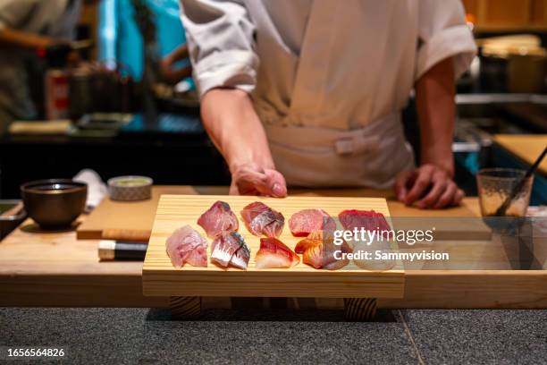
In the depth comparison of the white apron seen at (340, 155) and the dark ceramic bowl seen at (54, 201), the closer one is the dark ceramic bowl.
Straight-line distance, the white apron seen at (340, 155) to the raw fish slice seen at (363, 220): 0.54 m.
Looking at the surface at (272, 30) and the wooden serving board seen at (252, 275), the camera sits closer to the wooden serving board seen at (252, 275).
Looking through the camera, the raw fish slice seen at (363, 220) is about 1.38 m away.
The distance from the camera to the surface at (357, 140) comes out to 1.90 m.
